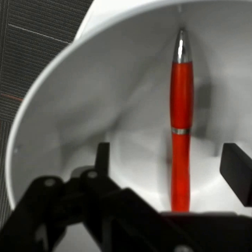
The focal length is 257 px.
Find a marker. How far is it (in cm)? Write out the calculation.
Pixel: (182, 98)
Opposite edges: (170, 120), (191, 120)
Size in pixels = 191 − 170 = 21 px
True size ≈ 1.2 cm
Distance from the camera = focal length × true size / size in pixels = 257 × 1.2 / 21 = 14.7 cm
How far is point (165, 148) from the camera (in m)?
0.178
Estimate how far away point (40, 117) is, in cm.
12.0
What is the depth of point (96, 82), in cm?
13.4
